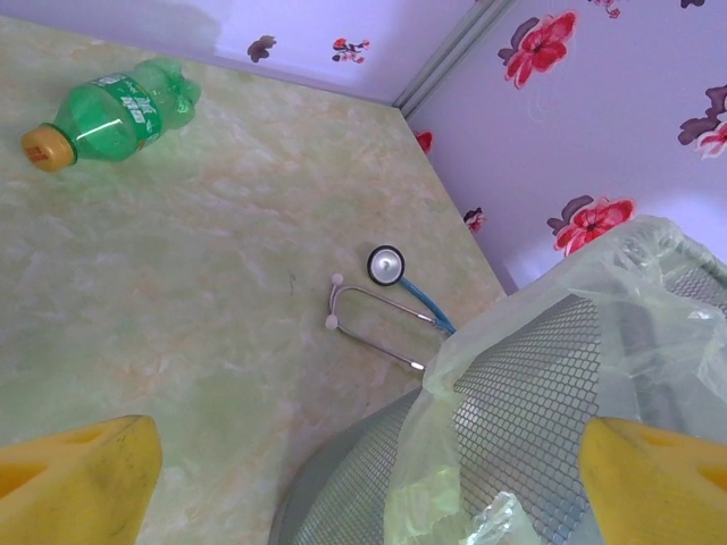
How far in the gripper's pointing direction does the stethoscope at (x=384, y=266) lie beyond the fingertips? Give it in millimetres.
374 millimetres.
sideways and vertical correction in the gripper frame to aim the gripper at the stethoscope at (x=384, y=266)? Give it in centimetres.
Right 1.5 centimetres / down 16.7 centimetres.
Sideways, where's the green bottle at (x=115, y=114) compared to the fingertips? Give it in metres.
Left 0.198 metres.
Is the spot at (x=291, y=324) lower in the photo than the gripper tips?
No.
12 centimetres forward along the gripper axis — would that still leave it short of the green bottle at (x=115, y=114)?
Yes.
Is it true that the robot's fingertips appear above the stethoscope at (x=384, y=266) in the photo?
No.
